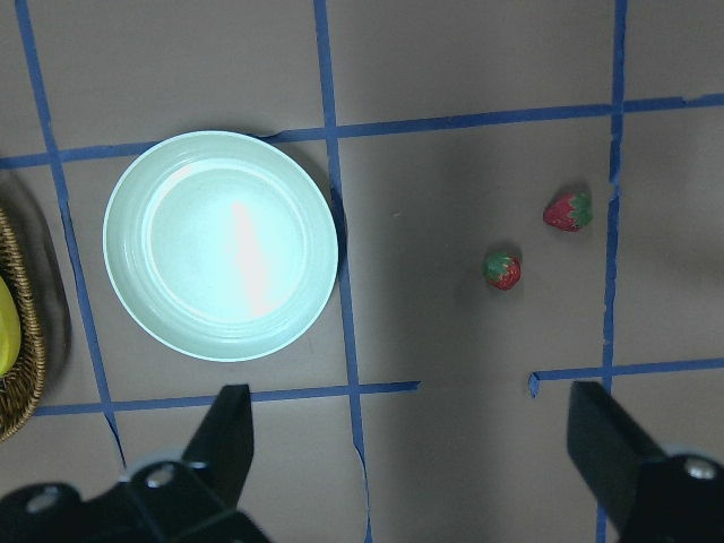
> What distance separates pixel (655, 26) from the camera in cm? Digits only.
42.6
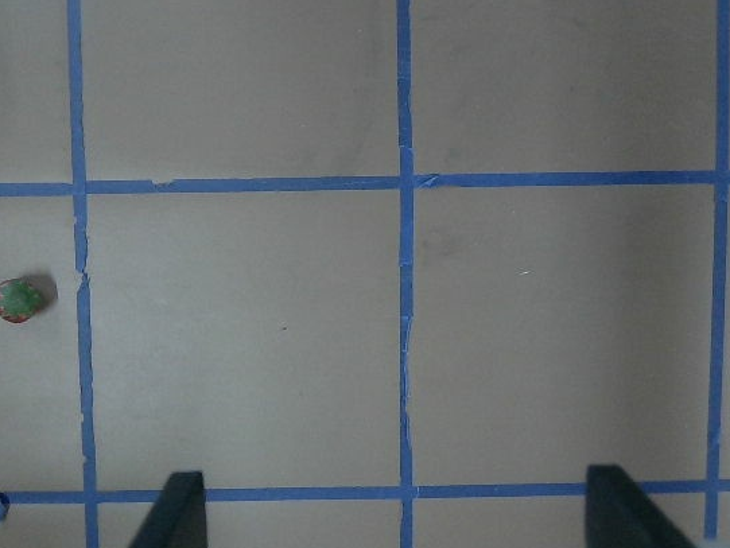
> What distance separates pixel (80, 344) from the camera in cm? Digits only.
46.8
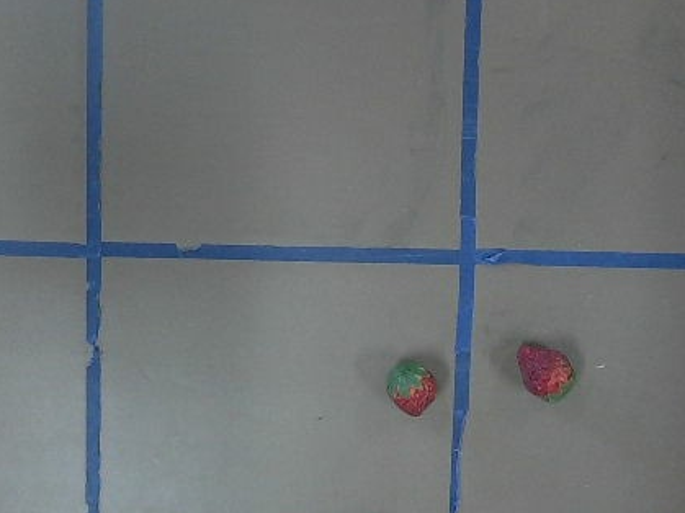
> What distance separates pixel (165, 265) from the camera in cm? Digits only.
49.7
